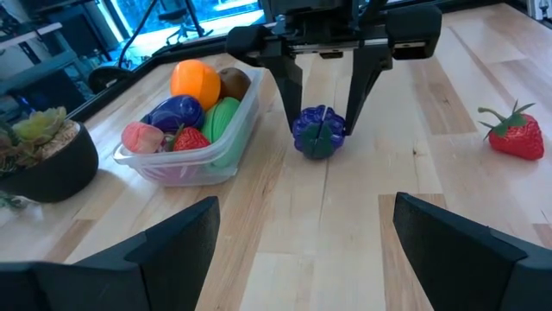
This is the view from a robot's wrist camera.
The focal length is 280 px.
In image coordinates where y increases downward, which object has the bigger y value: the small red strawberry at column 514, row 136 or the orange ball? the small red strawberry
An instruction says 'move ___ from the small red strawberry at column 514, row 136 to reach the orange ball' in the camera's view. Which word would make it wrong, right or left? right
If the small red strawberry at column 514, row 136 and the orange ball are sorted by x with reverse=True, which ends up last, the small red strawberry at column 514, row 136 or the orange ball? the orange ball
